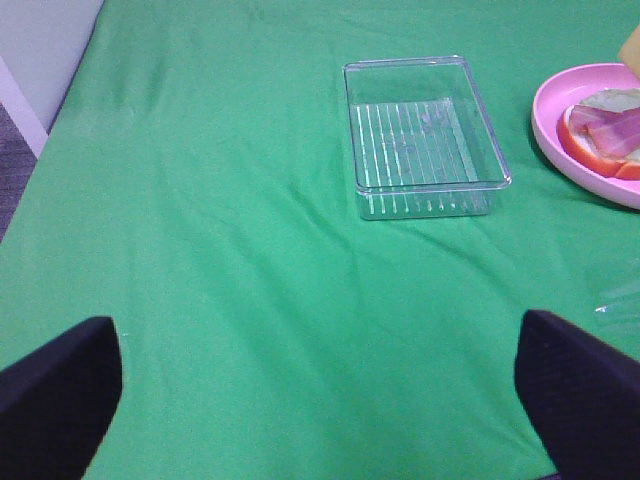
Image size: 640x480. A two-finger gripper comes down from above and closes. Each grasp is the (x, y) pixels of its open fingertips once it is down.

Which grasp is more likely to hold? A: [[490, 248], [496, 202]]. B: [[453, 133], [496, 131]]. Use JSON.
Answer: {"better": "B", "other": "finger_hits_object"}

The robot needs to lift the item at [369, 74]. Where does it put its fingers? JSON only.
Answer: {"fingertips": [[342, 179], [364, 175]]}

